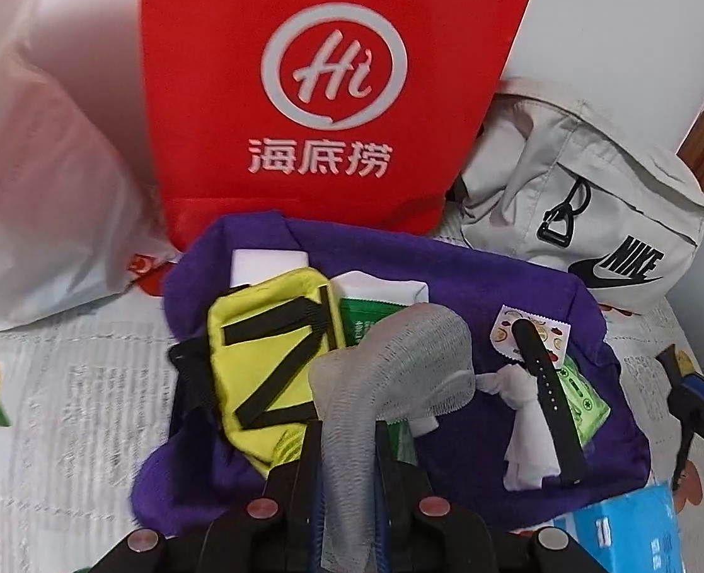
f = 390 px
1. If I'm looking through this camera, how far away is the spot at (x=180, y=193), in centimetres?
Around 25.6 cm.
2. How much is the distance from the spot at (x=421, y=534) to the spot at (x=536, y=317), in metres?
Around 0.285 m.
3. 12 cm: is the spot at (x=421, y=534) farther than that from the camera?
No.
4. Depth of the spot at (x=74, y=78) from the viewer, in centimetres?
Around 21.5 cm.
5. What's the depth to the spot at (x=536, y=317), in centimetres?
Around 31.0 cm.
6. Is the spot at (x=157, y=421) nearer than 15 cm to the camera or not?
No.
